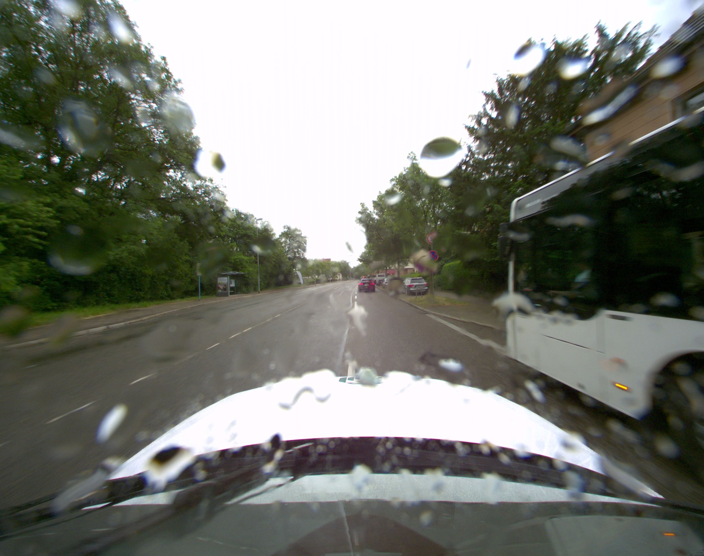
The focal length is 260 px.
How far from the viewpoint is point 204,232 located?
33.7 metres

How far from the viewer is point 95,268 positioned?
51.1 feet

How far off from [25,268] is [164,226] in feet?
32.2

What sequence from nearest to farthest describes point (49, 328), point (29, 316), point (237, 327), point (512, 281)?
point (512, 281), point (237, 327), point (49, 328), point (29, 316)

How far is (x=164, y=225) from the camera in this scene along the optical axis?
19.3 meters

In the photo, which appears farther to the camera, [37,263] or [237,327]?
[37,263]

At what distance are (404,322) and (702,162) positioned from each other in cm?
735

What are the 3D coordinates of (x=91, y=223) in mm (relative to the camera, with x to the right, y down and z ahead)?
(-17341, -3445, 17189)

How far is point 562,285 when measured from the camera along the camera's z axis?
3.02m

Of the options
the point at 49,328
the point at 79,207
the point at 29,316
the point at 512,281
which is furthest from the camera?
the point at 79,207

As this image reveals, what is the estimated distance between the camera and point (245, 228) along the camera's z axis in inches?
1615

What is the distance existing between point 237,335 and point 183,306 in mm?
14380

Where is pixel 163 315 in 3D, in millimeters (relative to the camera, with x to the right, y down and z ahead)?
(-10826, 2142, 14784)

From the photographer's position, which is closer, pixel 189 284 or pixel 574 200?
pixel 574 200

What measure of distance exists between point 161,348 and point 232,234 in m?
34.8

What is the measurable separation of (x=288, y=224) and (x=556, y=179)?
51.8 meters

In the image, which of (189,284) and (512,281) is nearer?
(512,281)

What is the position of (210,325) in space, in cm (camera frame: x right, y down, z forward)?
(-520, 174, 939)

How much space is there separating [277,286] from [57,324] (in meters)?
39.3

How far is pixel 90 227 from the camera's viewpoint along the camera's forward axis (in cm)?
1682

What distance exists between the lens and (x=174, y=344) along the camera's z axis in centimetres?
666

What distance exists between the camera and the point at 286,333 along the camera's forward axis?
748cm

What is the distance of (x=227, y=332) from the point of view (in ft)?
25.6
